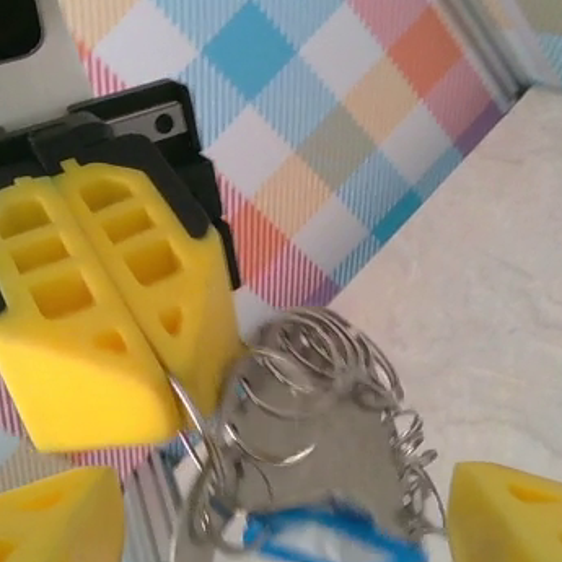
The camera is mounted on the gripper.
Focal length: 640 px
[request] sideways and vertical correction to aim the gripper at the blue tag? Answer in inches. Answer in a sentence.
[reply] The move is 0.4 inches to the right and 1.0 inches down.
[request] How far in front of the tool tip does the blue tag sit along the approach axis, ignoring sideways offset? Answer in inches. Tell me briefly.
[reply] Approx. 0.5 inches.
